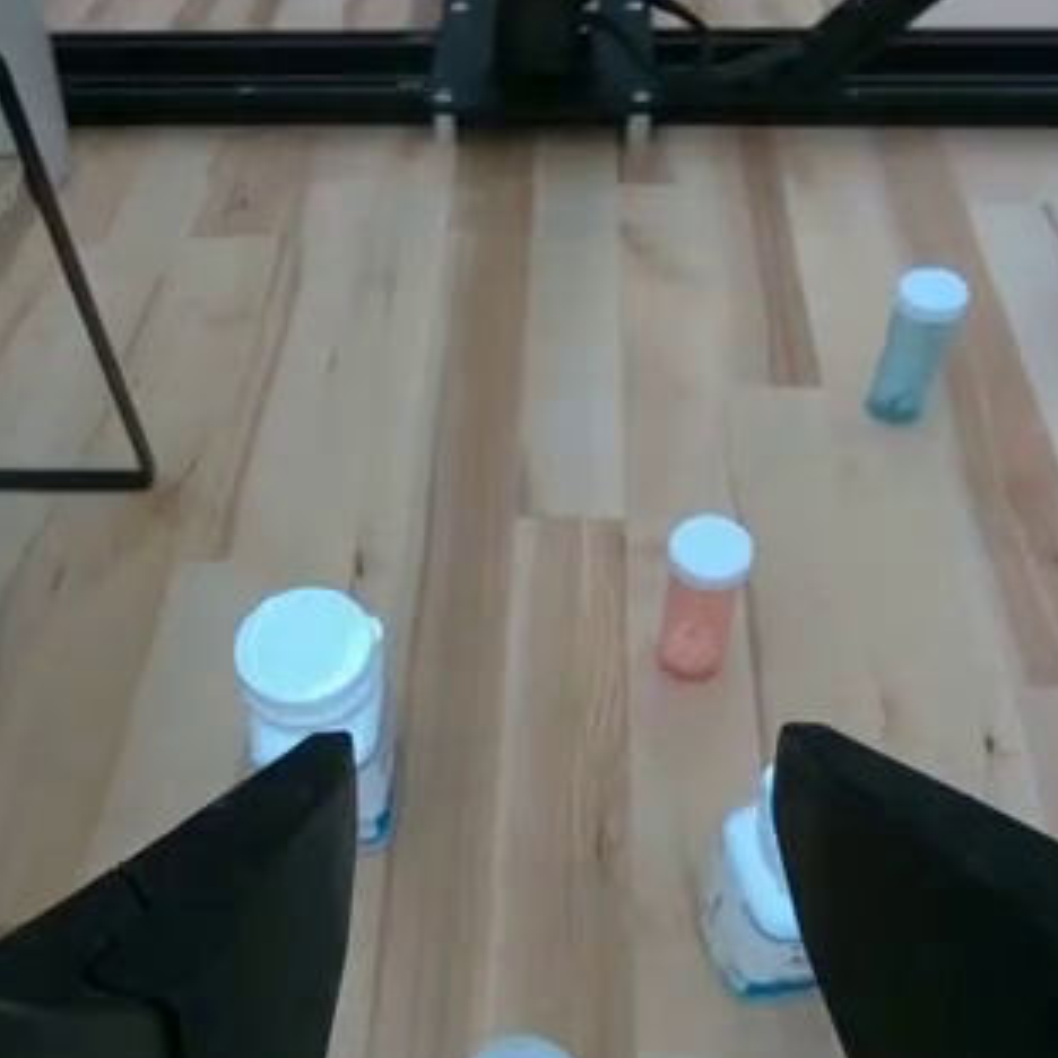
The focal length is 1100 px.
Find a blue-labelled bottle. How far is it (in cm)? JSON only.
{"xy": [930, 289], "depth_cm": 42.4}
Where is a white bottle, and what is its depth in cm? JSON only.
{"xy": [310, 639], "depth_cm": 30.3}
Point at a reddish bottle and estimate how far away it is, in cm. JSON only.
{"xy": [710, 544], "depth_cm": 34.8}
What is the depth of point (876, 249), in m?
0.539
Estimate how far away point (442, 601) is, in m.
0.414
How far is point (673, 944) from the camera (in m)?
0.331
